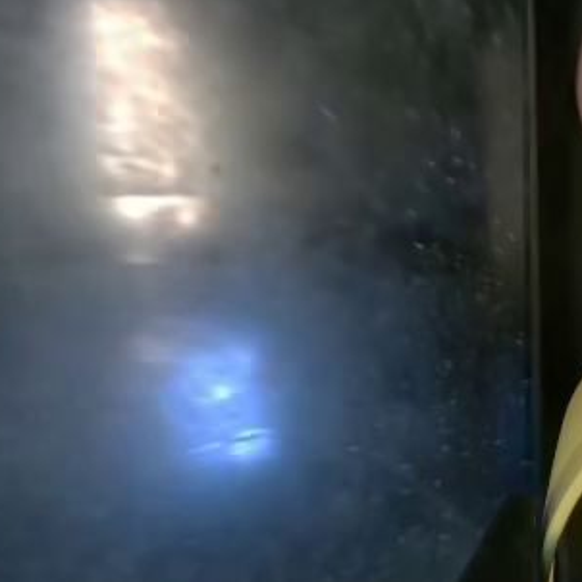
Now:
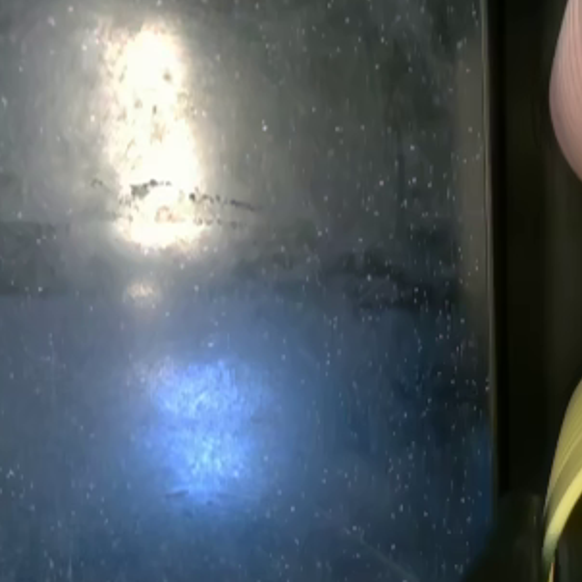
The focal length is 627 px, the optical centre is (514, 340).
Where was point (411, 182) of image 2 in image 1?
[456, 162]
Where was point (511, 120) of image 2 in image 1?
[542, 107]
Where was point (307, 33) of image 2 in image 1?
[364, 30]
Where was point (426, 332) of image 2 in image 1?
[467, 294]
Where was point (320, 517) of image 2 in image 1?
[375, 456]
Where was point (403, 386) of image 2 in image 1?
[447, 342]
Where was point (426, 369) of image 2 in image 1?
[467, 326]
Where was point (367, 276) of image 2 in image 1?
[416, 244]
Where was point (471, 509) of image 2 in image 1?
[505, 450]
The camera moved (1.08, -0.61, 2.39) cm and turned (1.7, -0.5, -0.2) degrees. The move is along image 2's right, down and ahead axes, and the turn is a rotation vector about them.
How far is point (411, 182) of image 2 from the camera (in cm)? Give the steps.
In image 1: (456, 162)
Lens distortion: small
With the camera's turn undone = (456, 162) rotated by (-1.7, 0.5, 0.2) degrees = (463, 182)
Disparity in x = 463 - 411 = 52 px
Pixels from centre = 463 - 514 = -51 px
Depth = (focal length * move right - pixels from centre * move ahead) / disparity = (627 * 1.08 - (-51) * 2.39) / 52 = (677.16 - (-121.89)) / 52 = 799.05 / 52 = 15.4 cm
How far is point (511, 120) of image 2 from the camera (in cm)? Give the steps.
In image 1: (542, 107)
Lens distortion: small
With the camera's turn undone = (542, 107) rotated by (-1.7, 0.5, 0.2) degrees = (548, 128)
Disparity in x = 548 - 511 = 37 px
Pixels from centre = 548 - 514 = 34 px
Depth = (focal length * move right - pixels from centre * move ahead) / disparity = (627 * 1.08 - 34 * 2.39) / 37 = (677.16 - 81.26) / 37 = 595.9 / 37 = 16.1 cm
